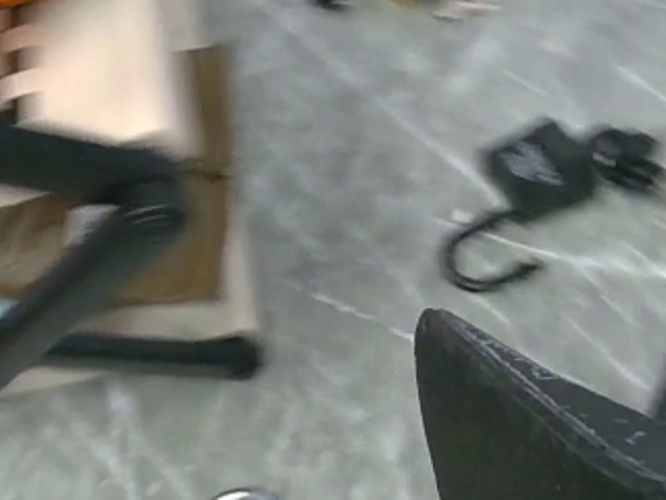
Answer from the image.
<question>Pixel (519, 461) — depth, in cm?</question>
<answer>Approx. 10.3 centimeters.</answer>
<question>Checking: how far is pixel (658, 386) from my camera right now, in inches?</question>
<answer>Approx. 18.3 inches.</answer>
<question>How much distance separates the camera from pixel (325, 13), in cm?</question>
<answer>Approx. 59.3 centimeters.</answer>
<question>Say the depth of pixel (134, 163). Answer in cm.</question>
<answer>Approx. 26.9 centimeters.</answer>
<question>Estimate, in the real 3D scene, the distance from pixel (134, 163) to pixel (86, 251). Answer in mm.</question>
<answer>Approx. 41 millimeters.</answer>
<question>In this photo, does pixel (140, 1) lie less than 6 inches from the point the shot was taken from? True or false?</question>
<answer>False.</answer>
